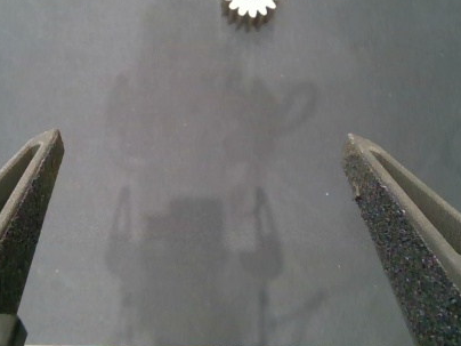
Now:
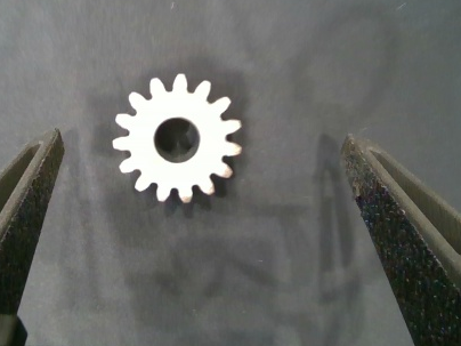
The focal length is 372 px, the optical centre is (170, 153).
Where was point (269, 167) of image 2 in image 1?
[293, 27]
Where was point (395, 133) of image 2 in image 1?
[360, 19]
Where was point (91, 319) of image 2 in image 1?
[186, 94]
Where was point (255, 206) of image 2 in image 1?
[283, 46]
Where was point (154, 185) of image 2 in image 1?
[233, 28]
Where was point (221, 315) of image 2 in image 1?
[258, 103]
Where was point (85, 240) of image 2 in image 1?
[192, 51]
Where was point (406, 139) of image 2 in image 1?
[366, 24]
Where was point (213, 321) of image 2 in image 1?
[253, 106]
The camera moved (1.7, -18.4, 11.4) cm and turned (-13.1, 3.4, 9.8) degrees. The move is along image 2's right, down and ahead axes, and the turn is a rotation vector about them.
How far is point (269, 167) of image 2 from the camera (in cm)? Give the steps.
In image 1: (293, 27)
Lens distortion: small
Without the rotation = (293, 27) rotated by (13.1, -3.4, -9.8) degrees = (249, -94)
Shift in y = -94 − 167 = -261 px
Pixels from centre = -94 − 153 = -247 px
Depth = (focal length × move down − pixels from centre × move ahead) ÷ shift = (372 × (-18.4) − (-247) × 11.4) ÷ (-261) = (-6844.8 − (-2815.8)) ÷ (-261) = -4029 ÷ (-261) = 15.4 cm
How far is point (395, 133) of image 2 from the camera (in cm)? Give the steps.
In image 1: (360, 19)
Lens distortion: small
Without the rotation = (360, 19) rotated by (13.1, -3.4, -9.8) degrees = (320, -115)
Shift in y = -115 − 133 = -248 px
Pixels from centre = -115 − 153 = -268 px
Depth = (focal length × move down − pixels from centre × move ahead) ÷ shift = (372 × (-18.4) − (-268) × 11.4) ÷ (-248) = (-6844.8 − (-3055.2)) ÷ (-248) = -3789.6 ÷ (-248) = 15.3 cm
